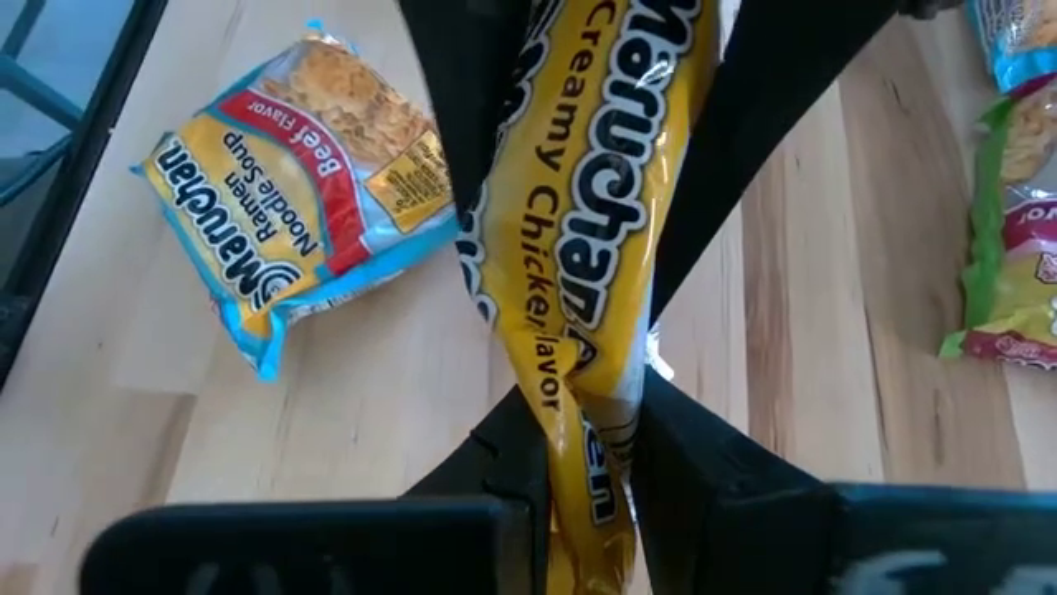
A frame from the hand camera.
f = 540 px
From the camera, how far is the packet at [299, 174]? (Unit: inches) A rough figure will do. 9 inches
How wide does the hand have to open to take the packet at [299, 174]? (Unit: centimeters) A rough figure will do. 11 centimeters
